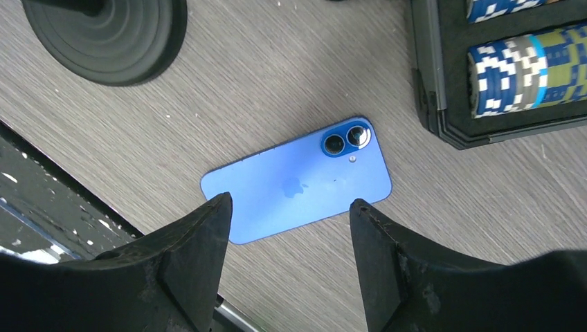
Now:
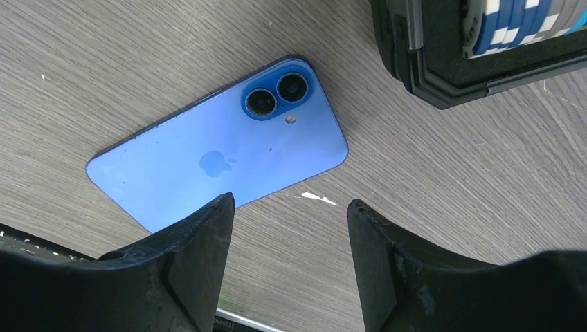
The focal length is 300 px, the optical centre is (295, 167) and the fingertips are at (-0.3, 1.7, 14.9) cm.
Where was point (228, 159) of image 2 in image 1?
[302, 184]
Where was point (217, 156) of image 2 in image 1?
[295, 181]
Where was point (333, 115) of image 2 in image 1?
[383, 159]
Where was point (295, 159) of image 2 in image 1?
[350, 189]
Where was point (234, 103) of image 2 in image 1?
[315, 143]
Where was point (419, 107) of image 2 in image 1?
[447, 161]
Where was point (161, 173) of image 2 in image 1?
[252, 190]
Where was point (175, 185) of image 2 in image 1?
[259, 201]
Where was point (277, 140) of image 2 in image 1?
[340, 174]
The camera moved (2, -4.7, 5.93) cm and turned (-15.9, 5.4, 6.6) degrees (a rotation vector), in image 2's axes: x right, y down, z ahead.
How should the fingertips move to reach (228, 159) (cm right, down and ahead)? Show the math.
Same point in image 1: (302, 184)
Lens distortion: small
Corrected for the turn = (302, 184) rotated by (15.9, -5.4, -6.6) degrees = (270, 100)
Disparity in y = 100 - 159 = -59 px
Pixels from centre = 100 - 167 = -67 px
Depth = (focal length * move down - pixels from centre * move ahead) / disparity = (300 * (-4.7) - (-67) * 5.93) / (-59) = (-1410 - (-397.31)) / (-59) = -1012.69 / (-59) = 17.2 cm
Right of the camera = (x - centre x) * depth / focal length = (228 - 295) * 17.2 / 300 = -3.8 cm
Down from the camera = (y - centre y) * depth / focal length = (159 - 167) * 17.2 / 300 = -0.5 cm
Offset = (right, down, depth) - fingertips = (-3.8, -0.5, 17.2) - (-0.3, 1.7, 14.9) = (-3.5, -2.2, 2.3) cm
Would closing now pinch that exact spot? no
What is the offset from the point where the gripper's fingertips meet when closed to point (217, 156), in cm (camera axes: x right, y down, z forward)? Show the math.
Same point in image 1: (295, 181)
Lens distortion: small
Corrected for the turn = (295, 181) rotated by (15.9, -5.4, -6.6) degrees = (263, 98)
Disparity in y = 98 - 156 = -58 px
Pixels from centre = 98 - 167 = -69 px
Depth = (focal length * move down - pixels from centre * move ahead) / disparity = (300 * (-4.7) - (-69) * 5.93) / (-58) = (-1410 - (-409.17)) / (-58) = -1000.83 / (-58) = 17.3 cm
Right of the camera = (x - centre x) * depth / focal length = (217 - 295) * 17.3 / 300 = -4.5 cm
Down from the camera = (y - centre y) * depth / focal length = (156 - 167) * 17.3 / 300 = -0.6 cm
Offset = (right, down, depth) - fingertips = (-4.5, -0.6, 17.3) - (-0.3, 1.7, 14.9) = (-4.2, -2.3, 2.4) cm
Would closing now pinch that exact spot? no
